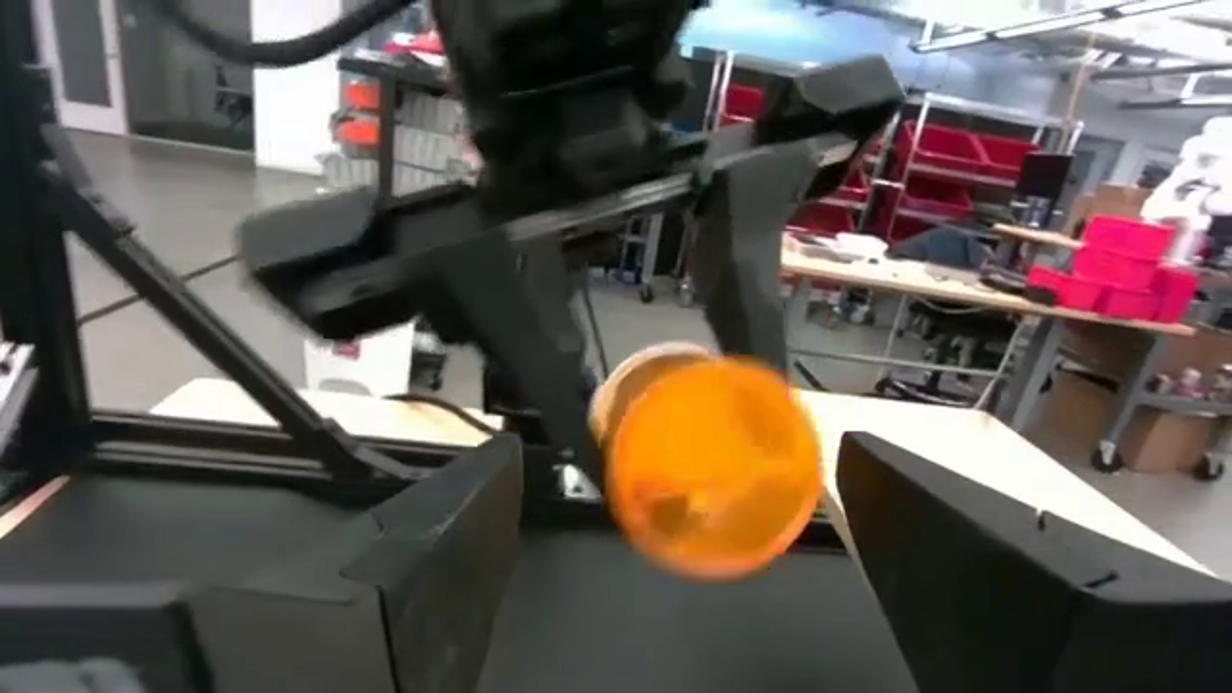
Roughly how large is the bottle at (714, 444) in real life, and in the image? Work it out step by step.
Actual span: about 4.1 cm
Edge pixels: (714, 357), (714, 578)
Span in pixels = 578 - 357 = 221 px
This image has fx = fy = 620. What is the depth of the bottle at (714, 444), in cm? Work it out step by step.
Distance = focal length * actual span / span in pixels = 620 * 4.1 / 221 = 11.5 cm
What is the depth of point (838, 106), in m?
0.174
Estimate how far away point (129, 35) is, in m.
4.770
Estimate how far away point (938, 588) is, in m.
0.078
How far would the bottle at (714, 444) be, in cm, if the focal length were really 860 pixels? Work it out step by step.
Distance = focal length * actual span / span in pixels = 860 * 4.1 / 221 = 16.0 cm
